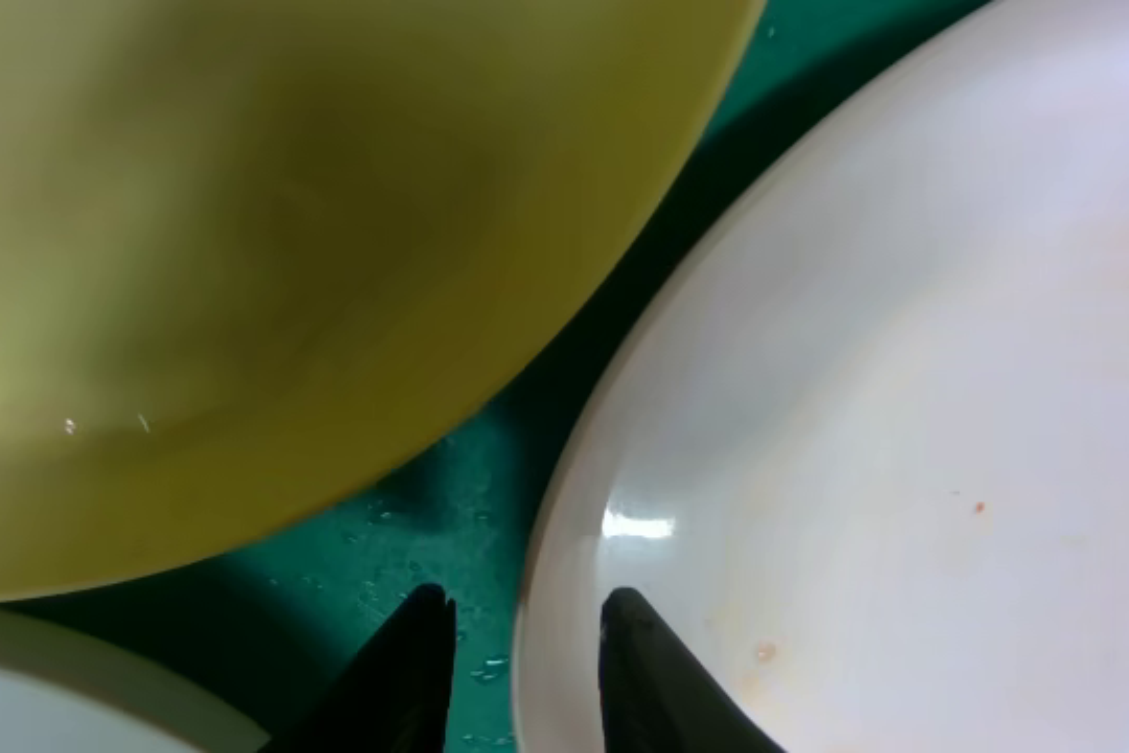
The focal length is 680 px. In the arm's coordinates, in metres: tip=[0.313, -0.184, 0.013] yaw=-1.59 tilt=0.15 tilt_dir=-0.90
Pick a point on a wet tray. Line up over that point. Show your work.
Wet tray: pixel (379, 565)
Going straight down, the gripper lands at: (514, 569)
Error right in the picture: about -0.021 m
Error up in the picture: about -0.003 m
Picture right, in the arm's axes = (cos(yaw), sin(yaw)) = (cos(-1.59), sin(-1.59)) = (-0.019, -1.000)
Picture up, in the arm's axes = (-sin(yaw), cos(yaw)) = (1.000, -0.019)
Move = error right * picture right + error up * picture up = -0.021 * (-0.019, -1.000) + (-0.003) * (1.000, -0.019) = (-0.003, 0.021) m
Goal = tip + move = (0.313, -0.184) + (-0.003, 0.021) = (0.310, -0.163) m
Distance to move = sqrt((-0.003)^2 + 0.021^2) = 0.021 m
Lined up before moving (within 0.02 m)? 0.021 >= 0.02, so no
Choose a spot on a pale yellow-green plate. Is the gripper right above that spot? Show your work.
Pale yellow-green plate: pixel (233, 272)
Going straight down, the gripper lands at: (514, 569)
Error right in the picture: about -0.037 m
Error up in the picture: about 0.046 m
Picture right, in the arm's axes = (cos(yaw), sin(yaw)) = (cos(-1.59), sin(-1.59)) = (-0.019, -1.000)
Picture up, in the arm's axes = (-sin(yaw), cos(yaw)) = (1.000, -0.019)
Move = error right * picture right + error up * picture up = -0.037 * (-0.019, -1.000) + 0.046 * (1.000, -0.019) = (0.047, 0.036) m
Goal = tip + move = (0.313, -0.184) + (0.047, 0.036) = (0.360, -0.148) m
Distance to move = sqrt(0.047^2 + 0.036^2) = 0.059 m
Lined up (within 0.02 m)? 0.059 >= 0.02, so no
